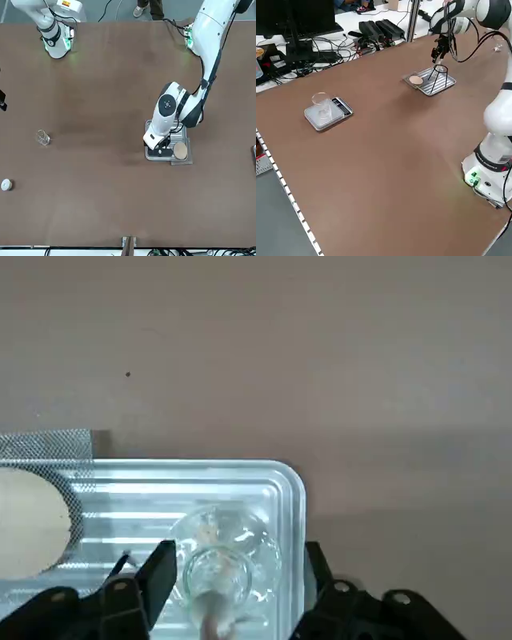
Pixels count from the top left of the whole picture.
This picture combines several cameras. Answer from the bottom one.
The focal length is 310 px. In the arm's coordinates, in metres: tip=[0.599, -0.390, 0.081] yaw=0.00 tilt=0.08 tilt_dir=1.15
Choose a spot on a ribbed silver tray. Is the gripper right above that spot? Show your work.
Ribbed silver tray: at (283, 496)
Spot straight below the gripper: (244, 513)
Error right in the picture ≈ 0.029 m
Error up in the picture ≈ 0.014 m
Picture right, in the arm's axes = (cos(yaw), sin(yaw)) = (cos(0.00), sin(0.00)) = (1.000, 0.000)
Picture up, in the arm's axes = (-sin(yaw), cos(yaw)) = (0.000, 1.000)
Move = error right × picture right + error up × picture up = 0.029 × (1.000, 0.000) + 0.014 × (0.000, 1.000) = (0.029, 0.014) m
Goal = tip + move = (0.599, -0.390) + (0.029, 0.014) = (0.628, -0.376) m
Length of the move = √(0.029² + 0.014²) = 0.032 m
Lined up (within 0.02 m)? 0.032 ≥ 0.02, so no
